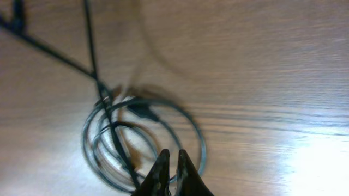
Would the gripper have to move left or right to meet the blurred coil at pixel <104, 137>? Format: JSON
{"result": "left"}
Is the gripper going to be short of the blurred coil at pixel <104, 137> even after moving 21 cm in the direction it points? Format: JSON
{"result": false}
